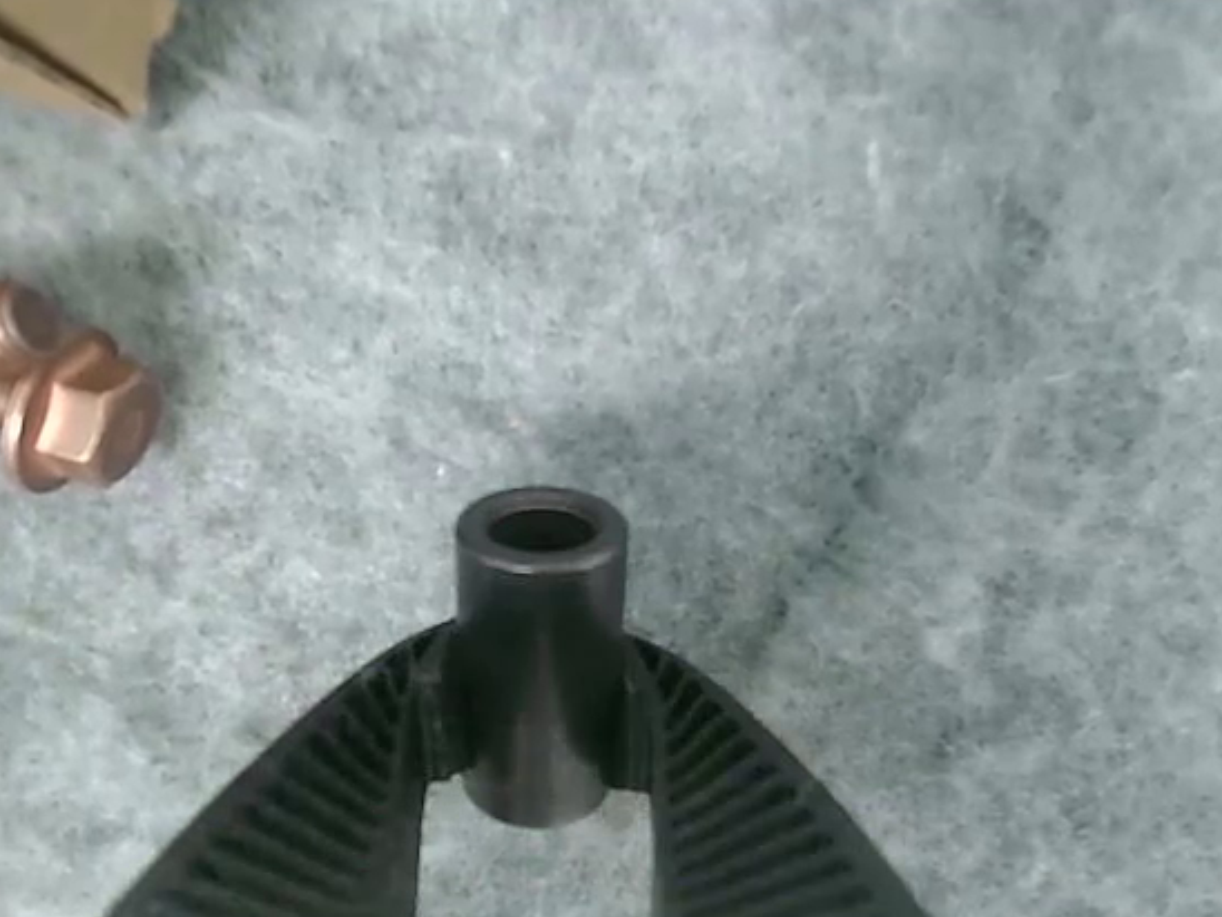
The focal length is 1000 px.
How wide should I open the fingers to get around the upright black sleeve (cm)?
1.9 cm
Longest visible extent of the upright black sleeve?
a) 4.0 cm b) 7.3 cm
a) 4.0 cm
